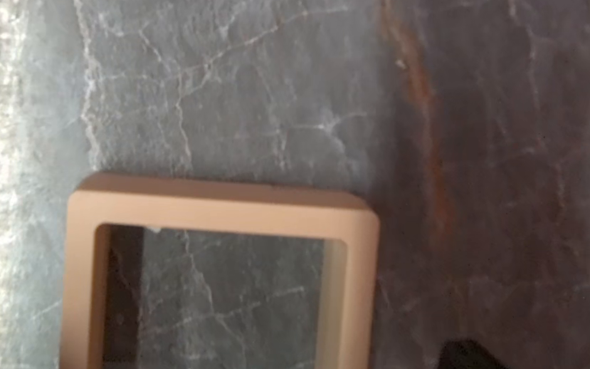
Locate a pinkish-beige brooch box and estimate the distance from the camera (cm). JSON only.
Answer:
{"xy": [217, 203], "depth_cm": 10.5}

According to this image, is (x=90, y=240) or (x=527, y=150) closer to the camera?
(x=90, y=240)

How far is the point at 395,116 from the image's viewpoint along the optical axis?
13.0 cm

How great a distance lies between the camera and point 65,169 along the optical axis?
11.6 centimetres

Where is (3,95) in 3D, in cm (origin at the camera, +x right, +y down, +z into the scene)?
(-7.4, -2.1, 10.9)

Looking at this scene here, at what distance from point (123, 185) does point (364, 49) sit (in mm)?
69

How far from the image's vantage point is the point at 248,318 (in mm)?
133

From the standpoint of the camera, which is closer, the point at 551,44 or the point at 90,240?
the point at 90,240

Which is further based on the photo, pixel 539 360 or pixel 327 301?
pixel 539 360

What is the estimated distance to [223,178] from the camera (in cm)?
12.5

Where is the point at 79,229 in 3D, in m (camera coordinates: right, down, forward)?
(-0.047, 0.009, 0.100)

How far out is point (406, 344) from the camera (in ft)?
0.47

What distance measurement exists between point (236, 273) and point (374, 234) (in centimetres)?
3.8

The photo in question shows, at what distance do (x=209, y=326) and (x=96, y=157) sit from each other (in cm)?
5.1

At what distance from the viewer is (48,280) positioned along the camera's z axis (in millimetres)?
121

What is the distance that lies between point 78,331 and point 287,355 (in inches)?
2.21

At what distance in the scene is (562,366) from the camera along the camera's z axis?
15.3 centimetres

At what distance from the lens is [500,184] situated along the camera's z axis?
0.14 metres
